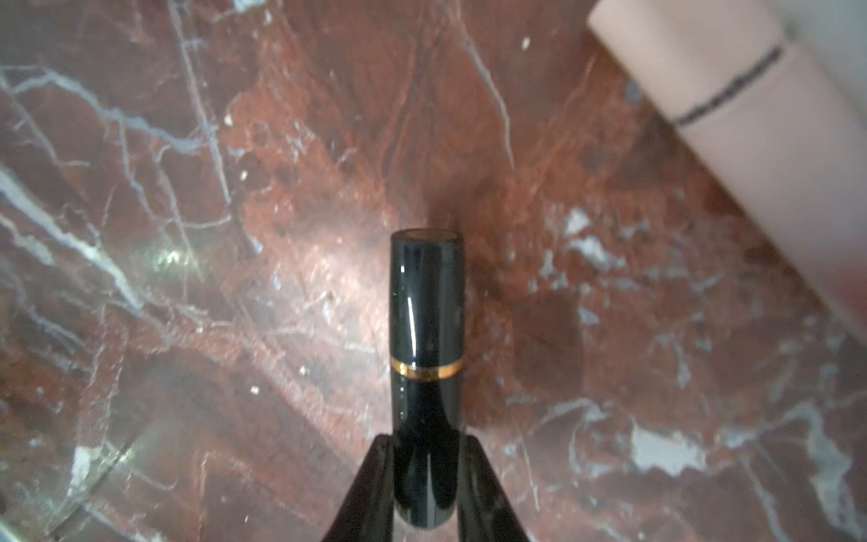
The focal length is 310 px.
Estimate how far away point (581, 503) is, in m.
0.102
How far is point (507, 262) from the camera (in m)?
0.087
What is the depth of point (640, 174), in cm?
7.5
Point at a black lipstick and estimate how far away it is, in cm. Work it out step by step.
Location: (426, 309)
Edge pixels: (391, 378), (461, 378)
Size in the image = 461 - 391 = 70 px
Physical size ≈ 1.8 cm
Depth = focal length * physical size / size in the image = 310 * 1.8 / 70 = 8.0 cm
